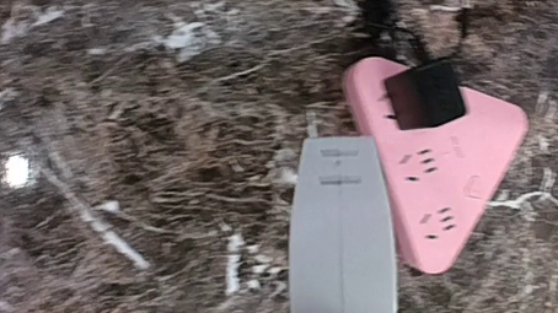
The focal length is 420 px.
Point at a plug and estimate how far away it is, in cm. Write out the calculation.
Position in the image: (423, 92)
Edge pixels: (393, 107), (459, 84)
Apparent size = sqrt((459 - 393)**2 + (107 - 84)**2) = 70 px
Actual size ~ 4.3 cm
Depth = focal length * actual size / apparent size = 420 * 4.3 / 70 = 25.8 cm
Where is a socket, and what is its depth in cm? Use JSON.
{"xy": [445, 171], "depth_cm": 26.9}
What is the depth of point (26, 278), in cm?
18.7
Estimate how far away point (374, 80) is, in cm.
26.5
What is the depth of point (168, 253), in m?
0.227
